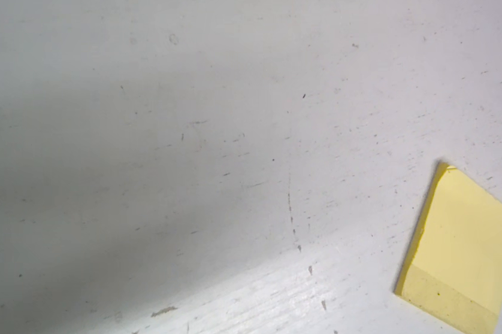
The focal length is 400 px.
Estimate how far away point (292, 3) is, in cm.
19.7
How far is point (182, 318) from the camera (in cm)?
17.2
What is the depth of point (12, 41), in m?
0.148
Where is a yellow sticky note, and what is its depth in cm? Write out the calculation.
Position in the image: (469, 234)
Edge pixels: (441, 320), (485, 191)
Apparent size = √((485 − 441)² + (320 − 191)²) = 136 px
Real size ≈ 7.8 cm
Depth = focal length × real size / apparent size = 400 × 7.8 / 136 = 22.9 cm
